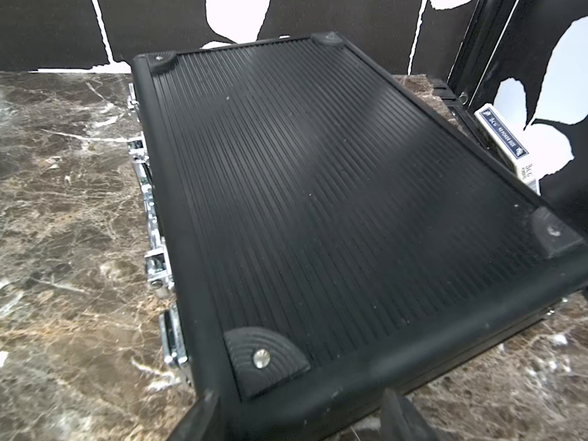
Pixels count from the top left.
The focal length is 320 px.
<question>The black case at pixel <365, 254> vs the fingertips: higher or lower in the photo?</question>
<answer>higher</answer>
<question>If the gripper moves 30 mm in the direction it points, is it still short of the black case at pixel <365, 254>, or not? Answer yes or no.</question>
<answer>yes</answer>
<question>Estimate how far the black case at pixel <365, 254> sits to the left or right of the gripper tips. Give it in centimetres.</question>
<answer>right: 3.1 cm</answer>
